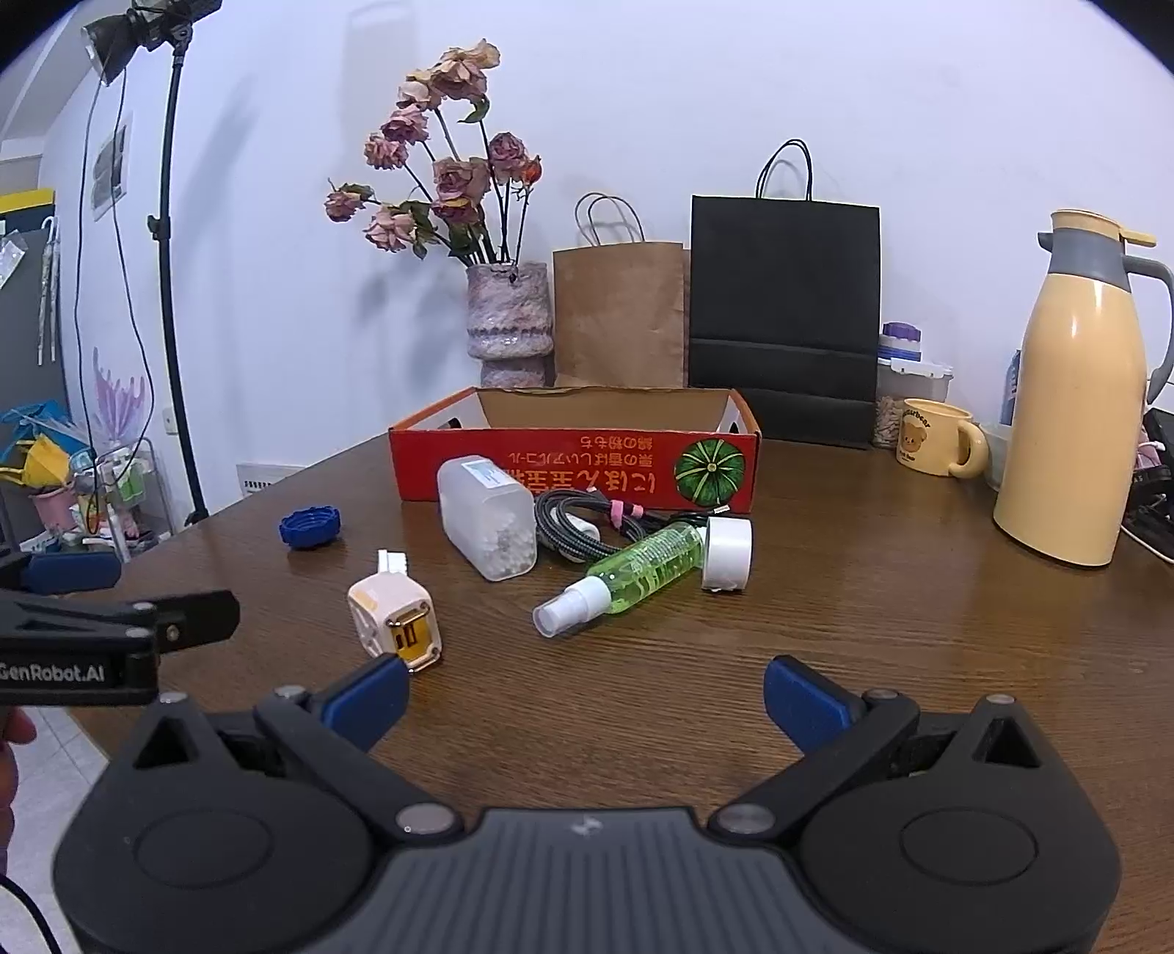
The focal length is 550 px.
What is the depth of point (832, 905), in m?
0.040
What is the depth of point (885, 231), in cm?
63.8
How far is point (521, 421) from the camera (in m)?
0.701
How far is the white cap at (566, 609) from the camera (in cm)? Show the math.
Actual span ≈ 4.5 cm
Endpoints: (536, 627), (607, 587)
Span in pixels = √((607 - 536)² + (627 - 587)²) = 81 px
Depth = focal length × actual span / span in pixels = 550 × 4.5 / 81 = 30.6 cm
